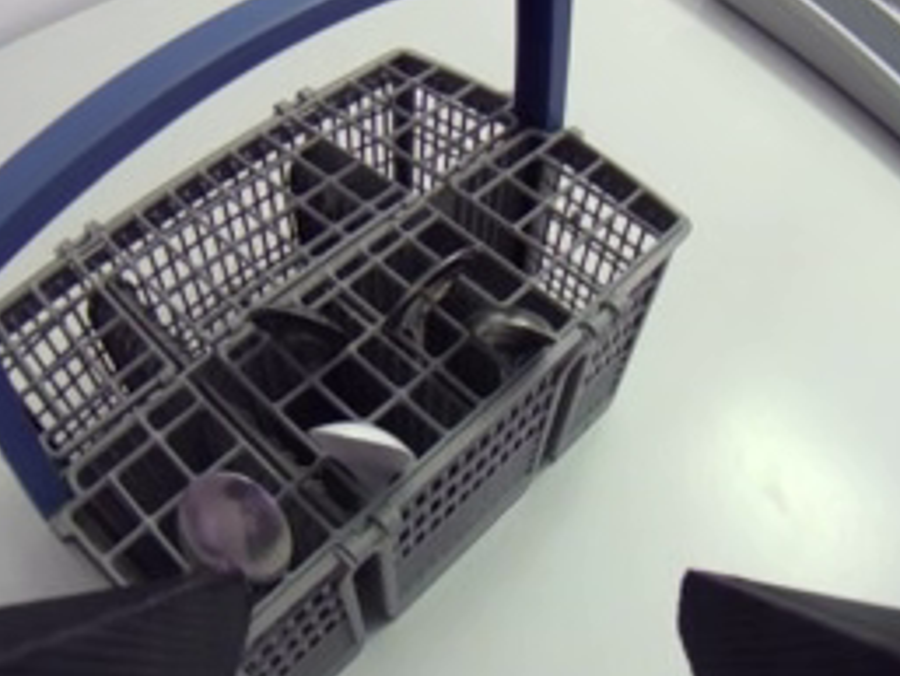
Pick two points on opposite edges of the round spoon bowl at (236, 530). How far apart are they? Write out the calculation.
Real size: about 2.7 cm
Opposite edges: (180, 511), (289, 538)
Apparent size = sqrt((289 - 180)^2 + (538 - 511)^2) = 112 px
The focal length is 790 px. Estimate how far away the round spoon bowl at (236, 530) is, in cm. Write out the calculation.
Distance from the camera = focal length * real size / apparent size = 790 * 2.7 / 112 = 19.0 cm
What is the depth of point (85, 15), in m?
0.532
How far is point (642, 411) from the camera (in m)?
0.367
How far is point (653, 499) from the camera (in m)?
0.342
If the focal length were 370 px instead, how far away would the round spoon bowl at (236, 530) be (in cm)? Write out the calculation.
Distance from the camera = focal length * real size / apparent size = 370 * 2.7 / 112 = 8.9 cm
